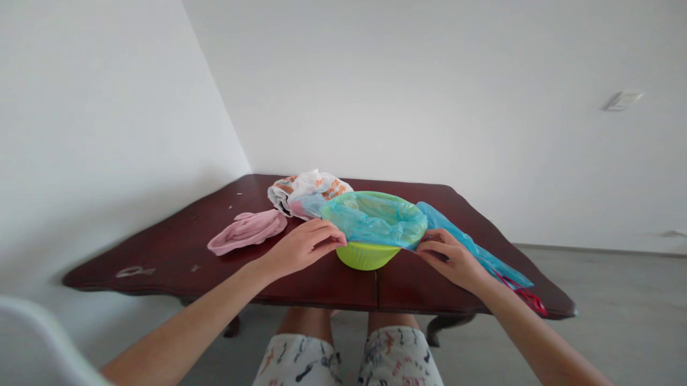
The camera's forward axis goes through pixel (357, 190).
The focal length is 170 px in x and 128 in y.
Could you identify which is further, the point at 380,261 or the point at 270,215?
the point at 270,215

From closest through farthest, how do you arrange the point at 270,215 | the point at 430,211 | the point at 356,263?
the point at 356,263
the point at 270,215
the point at 430,211

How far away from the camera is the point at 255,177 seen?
1.193 m

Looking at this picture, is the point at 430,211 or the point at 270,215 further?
the point at 430,211

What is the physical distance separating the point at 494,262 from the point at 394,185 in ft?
2.422

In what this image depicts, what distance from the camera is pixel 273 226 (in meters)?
0.571

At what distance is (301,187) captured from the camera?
2.164 feet

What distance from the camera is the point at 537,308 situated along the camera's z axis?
0.421m

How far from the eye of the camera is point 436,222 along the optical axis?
2.101 feet

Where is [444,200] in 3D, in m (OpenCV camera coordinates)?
(0.499, 0.078, 0.962)

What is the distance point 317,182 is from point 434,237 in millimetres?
472

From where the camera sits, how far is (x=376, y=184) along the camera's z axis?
3.924 ft

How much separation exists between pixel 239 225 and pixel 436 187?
3.489ft

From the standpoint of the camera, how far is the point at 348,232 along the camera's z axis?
337 mm

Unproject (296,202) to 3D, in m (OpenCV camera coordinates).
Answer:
(-0.234, 0.060, 0.633)

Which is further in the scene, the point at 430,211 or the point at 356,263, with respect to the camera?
the point at 430,211

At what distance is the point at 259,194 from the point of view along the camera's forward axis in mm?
1065

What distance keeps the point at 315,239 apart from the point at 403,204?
0.851 feet

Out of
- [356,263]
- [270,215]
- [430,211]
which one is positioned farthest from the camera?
[430,211]

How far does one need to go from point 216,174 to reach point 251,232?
0.558 m

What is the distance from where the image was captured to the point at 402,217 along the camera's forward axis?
1.446 ft

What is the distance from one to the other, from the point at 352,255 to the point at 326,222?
221mm

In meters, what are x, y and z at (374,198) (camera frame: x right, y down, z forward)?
(0.047, 0.032, 0.482)
